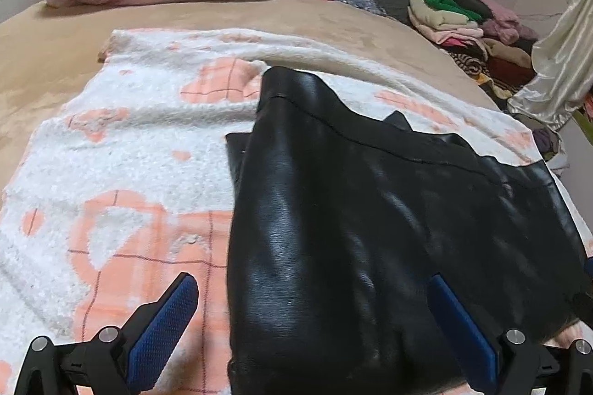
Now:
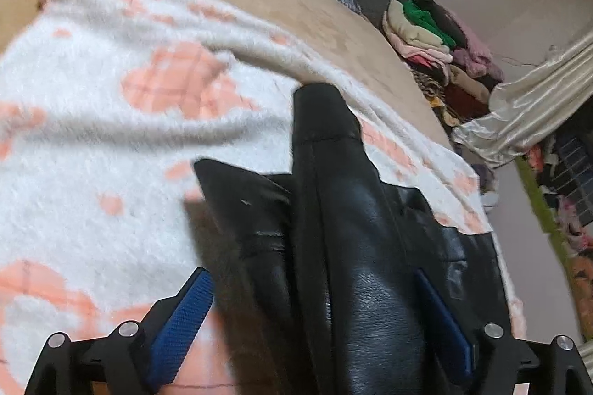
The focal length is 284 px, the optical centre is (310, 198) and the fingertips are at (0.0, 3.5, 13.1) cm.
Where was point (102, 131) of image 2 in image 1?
[171, 115]
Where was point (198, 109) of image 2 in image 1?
[242, 98]
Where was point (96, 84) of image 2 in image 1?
[161, 95]
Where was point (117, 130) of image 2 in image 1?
[181, 112]
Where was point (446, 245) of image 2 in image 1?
[489, 170]
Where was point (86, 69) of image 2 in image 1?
[151, 89]
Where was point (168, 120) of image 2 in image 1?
[218, 104]
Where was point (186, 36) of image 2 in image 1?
[221, 54]
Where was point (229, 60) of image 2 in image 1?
[260, 65]
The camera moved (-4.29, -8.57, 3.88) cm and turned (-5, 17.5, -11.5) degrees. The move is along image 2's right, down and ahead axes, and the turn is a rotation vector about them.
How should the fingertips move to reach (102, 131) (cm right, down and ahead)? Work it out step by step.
Same point in image 1: (171, 115)
Lens distortion: too large to triangulate
Depth ≈ 14.3 cm
Right of the camera ≈ -13.5 cm
Down from the camera ≈ -4.3 cm
From the fingertips = (right, down, depth) - fingertips = (-13.5, -4.3, 14.3) - (0.0, 3.5, 13.1) = (-13.5, -7.8, 1.2) cm
If I closed now, would that point be between the fingertips? no
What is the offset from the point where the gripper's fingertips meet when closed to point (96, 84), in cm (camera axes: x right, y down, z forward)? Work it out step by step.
Same point in image 1: (161, 95)
Lens distortion: noticeable, but triangulation still works here
Without the rotation = (161, 95) rotated by (5, -17.5, 11.5) degrees = (50, -11)
Shift in y = -11 - 84 = -95 px
Pixels from centre = -11 - 198 = -209 px
Depth = (focal length · move down - pixels from centre · move ahead) / shift = (284 · (-8.57) - (-209) · 3.88) / (-95) = (-2433.88 - (-810.92)) / (-95) = -1622.96 / (-95) = 17.1 cm
Right of the camera ≈ -17.9 cm
Down from the camera ≈ -9.4 cm
From the fingertips = (right, down, depth) - fingertips = (-17.9, -9.4, 17.1) - (0.0, 3.5, 13.1) = (-17.9, -12.9, 4.0) cm
If I closed now, would that point be between the fingertips? no
